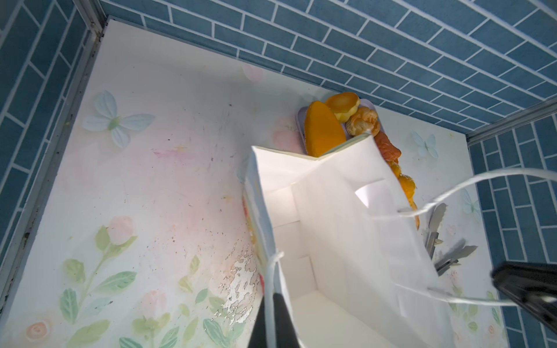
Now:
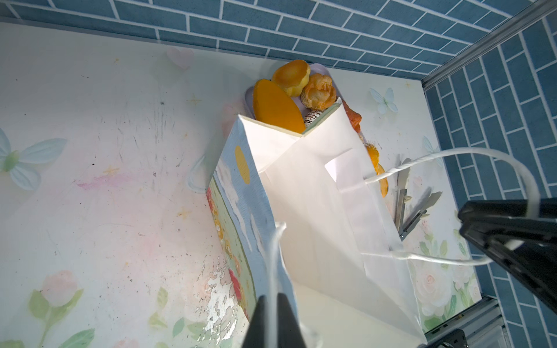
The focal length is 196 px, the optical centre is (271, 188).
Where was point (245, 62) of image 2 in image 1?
[302, 86]
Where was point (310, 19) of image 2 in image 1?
[367, 61]
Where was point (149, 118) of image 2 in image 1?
[218, 114]
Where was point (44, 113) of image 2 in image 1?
[145, 94]
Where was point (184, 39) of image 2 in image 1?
[257, 60]
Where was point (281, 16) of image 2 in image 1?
[342, 54]
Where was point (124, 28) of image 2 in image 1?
[214, 44]
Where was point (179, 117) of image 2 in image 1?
[240, 119]
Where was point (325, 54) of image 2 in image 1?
[374, 93]
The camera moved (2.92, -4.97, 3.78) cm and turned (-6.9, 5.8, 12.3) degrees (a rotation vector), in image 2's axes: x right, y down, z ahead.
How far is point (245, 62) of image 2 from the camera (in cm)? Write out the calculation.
Match in image 1: (302, 86)
Lens distortion: small, but non-square pixels can throw off triangulation
Estimated depth ≈ 46.6 cm
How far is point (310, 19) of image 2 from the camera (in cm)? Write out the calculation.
Match in image 1: (367, 61)
Lens distortion: small, but non-square pixels can throw off triangulation
Estimated depth ≈ 43.3 cm
